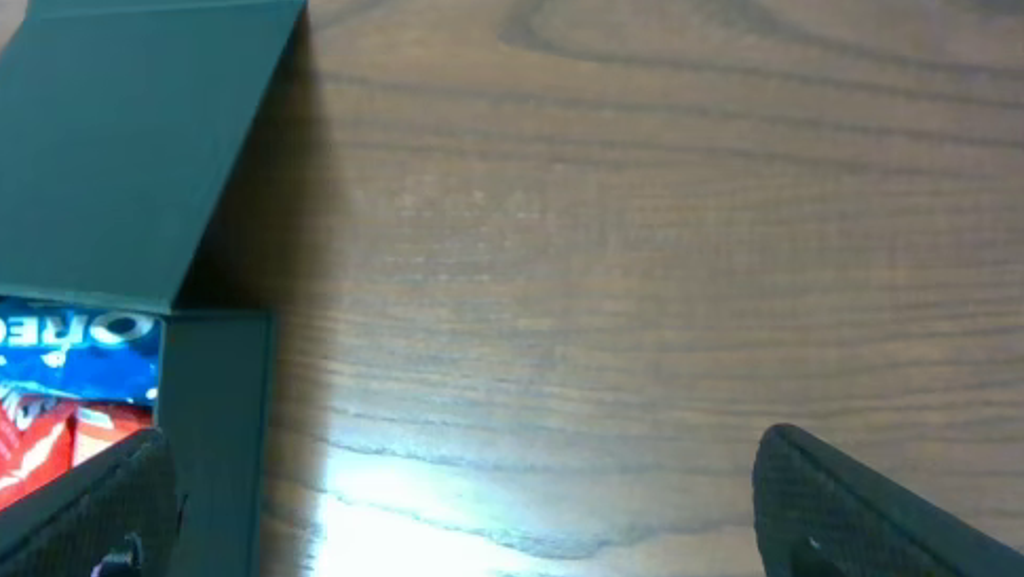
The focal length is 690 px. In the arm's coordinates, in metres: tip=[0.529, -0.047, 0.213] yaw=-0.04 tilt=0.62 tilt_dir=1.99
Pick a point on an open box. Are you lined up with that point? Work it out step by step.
Open box: pixel (210, 466)
Spot straight below the gripper: (606, 364)
Error right in the picture ~ -0.174 m
Error up in the picture ~ -0.048 m
Picture right, in the arm's axes = (cos(yaw), sin(yaw)) = (cos(-0.04), sin(-0.04)) = (0.999, -0.040)
Picture up, in the arm's axes = (-sin(yaw), cos(yaw)) = (0.040, 0.999)
Move = error right * picture right + error up * picture up = -0.174 * (0.999, -0.040) + (-0.048) * (0.040, 0.999) = (-0.176, -0.041) m
New position = tip + move = (0.529, -0.047) + (-0.176, -0.041) = (0.353, -0.088) m
Length of the move = sqrt((-0.176)**2 + (-0.041)**2) = 0.181 m
Lined up (within 0.02 m)? 0.181 >= 0.02, so no
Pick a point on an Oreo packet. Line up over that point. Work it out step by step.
Oreo packet: pixel (9, 337)
Spot straight below the gripper: (606, 364)
Error right in the picture ~ -0.268 m
Error up in the picture ~ 0.009 m
Picture right, in the arm's axes = (cos(yaw), sin(yaw)) = (cos(-0.04), sin(-0.04)) = (0.999, -0.040)
Picture up, in the arm's axes = (-sin(yaw), cos(yaw)) = (0.040, 0.999)
Move = error right * picture right + error up * picture up = -0.268 * (0.999, -0.040) + 0.009 * (0.040, 0.999) = (-0.267, 0.020) m
New position = tip + move = (0.529, -0.047) + (-0.267, 0.020) = (0.262, -0.027) m
Length of the move = sqrt((-0.267)**2 + 0.020**2) = 0.268 m
Already lined up (within 0.02 m)? 0.268 >= 0.02, so no
